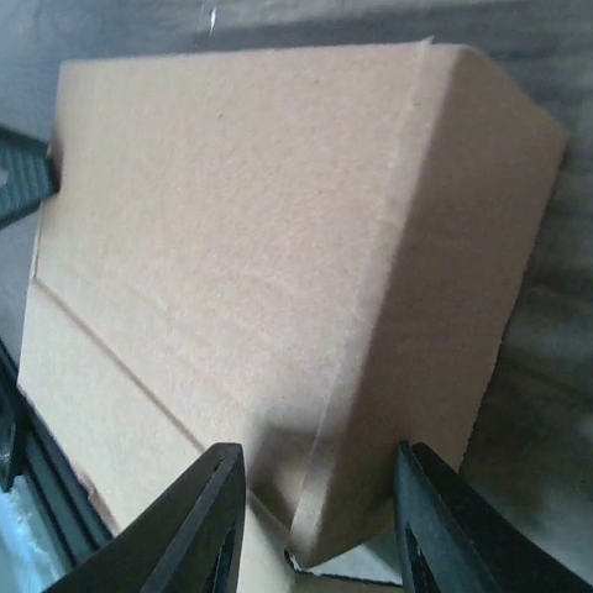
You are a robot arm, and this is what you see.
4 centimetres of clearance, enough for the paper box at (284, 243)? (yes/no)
No
